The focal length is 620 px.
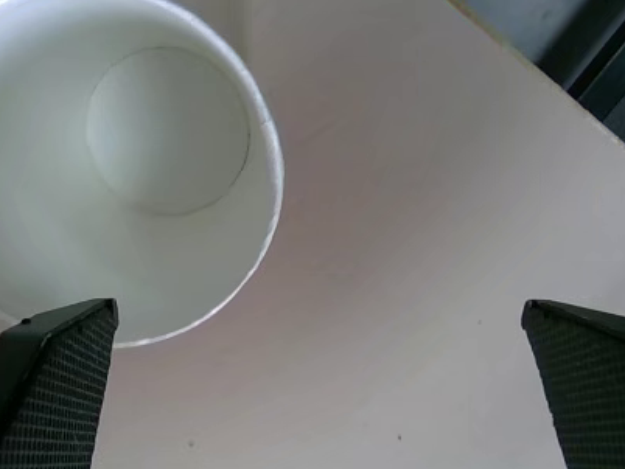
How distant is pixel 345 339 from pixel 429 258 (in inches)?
1.68

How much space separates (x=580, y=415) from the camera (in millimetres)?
91

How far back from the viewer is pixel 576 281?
9.40 inches

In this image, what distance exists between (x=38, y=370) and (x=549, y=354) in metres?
0.077

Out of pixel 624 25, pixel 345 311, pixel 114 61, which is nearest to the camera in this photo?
pixel 114 61

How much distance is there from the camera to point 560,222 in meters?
0.230

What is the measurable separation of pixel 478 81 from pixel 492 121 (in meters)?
0.015

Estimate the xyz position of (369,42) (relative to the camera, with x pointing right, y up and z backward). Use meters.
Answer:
(0.018, 0.062, -0.205)

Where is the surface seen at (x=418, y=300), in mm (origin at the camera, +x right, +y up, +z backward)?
(39, -25, -230)

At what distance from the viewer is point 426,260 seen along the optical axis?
0.739 ft

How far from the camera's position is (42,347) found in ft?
0.233

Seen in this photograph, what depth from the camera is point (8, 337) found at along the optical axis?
74 millimetres

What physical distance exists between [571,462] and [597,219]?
159 mm

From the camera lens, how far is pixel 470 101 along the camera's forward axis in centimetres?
21.4

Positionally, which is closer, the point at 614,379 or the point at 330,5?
the point at 614,379

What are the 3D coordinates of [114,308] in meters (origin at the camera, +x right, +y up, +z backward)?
(-0.034, -0.013, -0.103)

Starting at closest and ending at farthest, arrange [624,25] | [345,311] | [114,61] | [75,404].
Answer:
1. [75,404]
2. [114,61]
3. [345,311]
4. [624,25]

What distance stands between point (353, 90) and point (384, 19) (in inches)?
0.95

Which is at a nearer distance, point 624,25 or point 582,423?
point 582,423

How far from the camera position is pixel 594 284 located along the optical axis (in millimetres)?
240

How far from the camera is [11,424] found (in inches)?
2.34

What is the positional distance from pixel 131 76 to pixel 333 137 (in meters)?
0.068

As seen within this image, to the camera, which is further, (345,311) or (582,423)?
(345,311)
